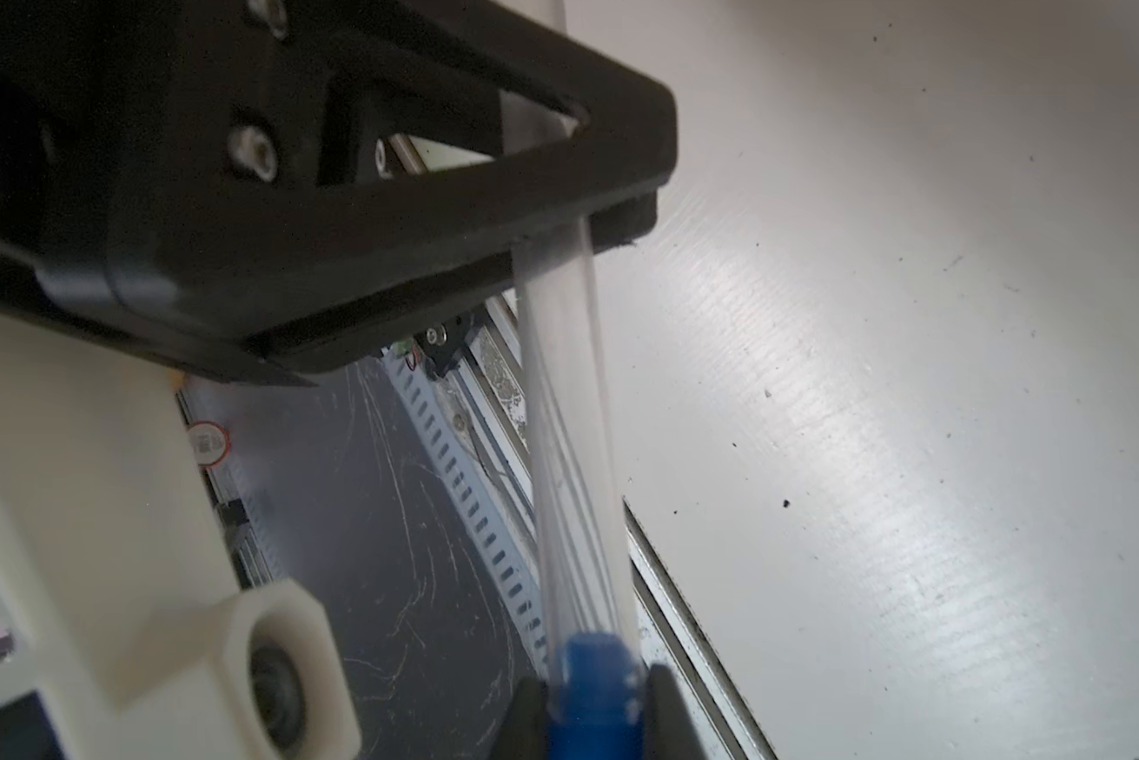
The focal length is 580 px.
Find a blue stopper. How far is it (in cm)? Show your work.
Location: (594, 750)
Edges: (549, 724), (642, 724)
Apparent size = 642 - 549 = 93 px
Real size ~ 1.3 cm
Depth = focal length * real size / apparent size = 580 * 1.3 / 93 = 8.1 cm
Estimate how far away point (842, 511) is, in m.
0.230
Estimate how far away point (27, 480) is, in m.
0.078
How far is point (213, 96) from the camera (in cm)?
7.2
